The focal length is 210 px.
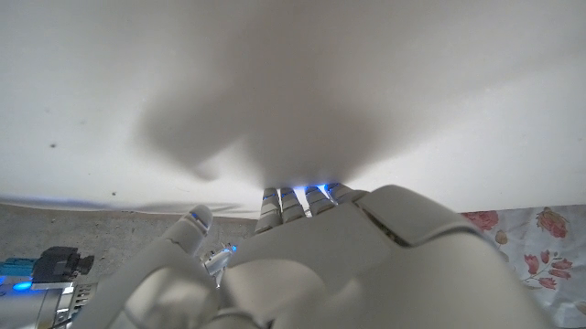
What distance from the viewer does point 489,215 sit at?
17.30 inches
